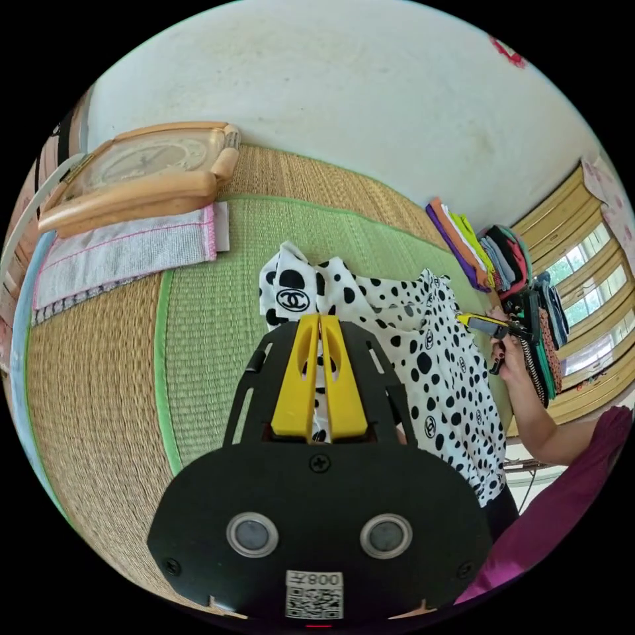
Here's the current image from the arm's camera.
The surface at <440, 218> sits 0.69 meters from the camera.
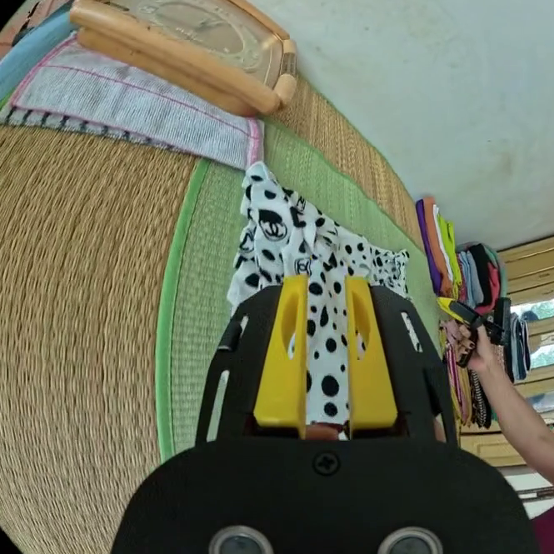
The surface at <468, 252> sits 1.26 meters from the camera.
